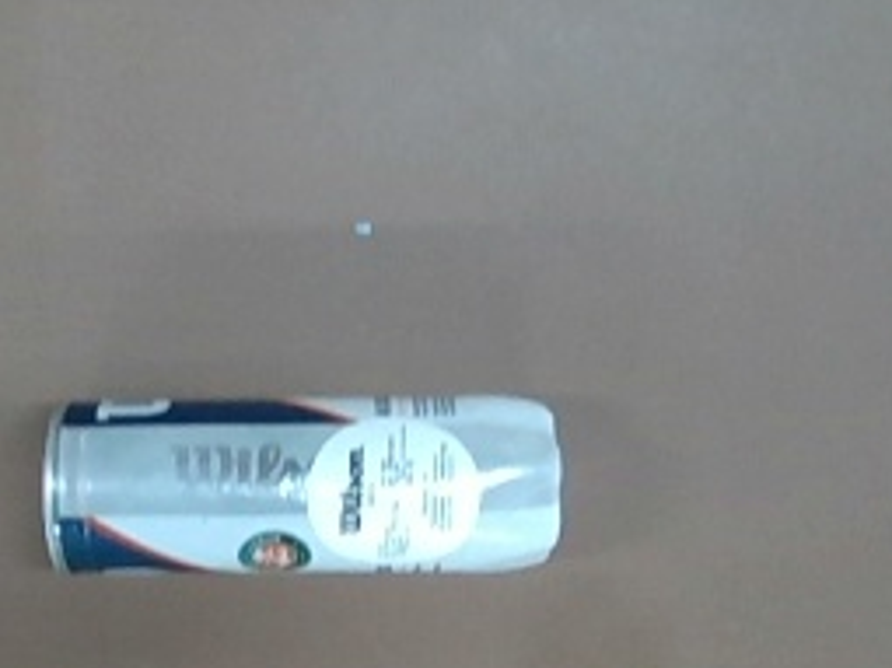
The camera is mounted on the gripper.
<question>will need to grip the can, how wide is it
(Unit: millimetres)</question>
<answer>Approx. 72 mm.</answer>
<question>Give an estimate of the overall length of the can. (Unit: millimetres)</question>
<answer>Approx. 207 mm.</answer>
